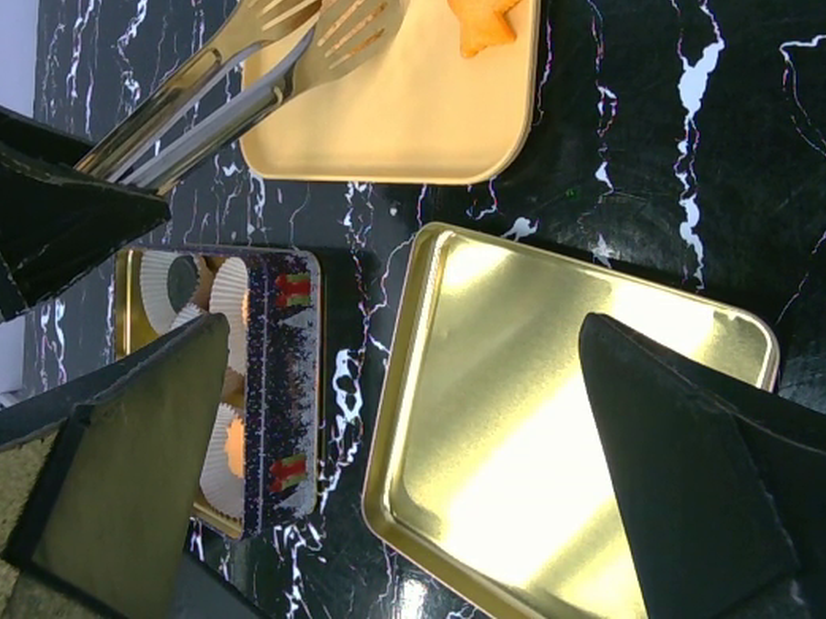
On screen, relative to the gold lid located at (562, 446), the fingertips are higher.
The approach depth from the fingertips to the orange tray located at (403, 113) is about 20 cm.
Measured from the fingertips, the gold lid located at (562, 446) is 17 cm away.
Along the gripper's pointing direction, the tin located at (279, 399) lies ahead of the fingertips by 9 cm.
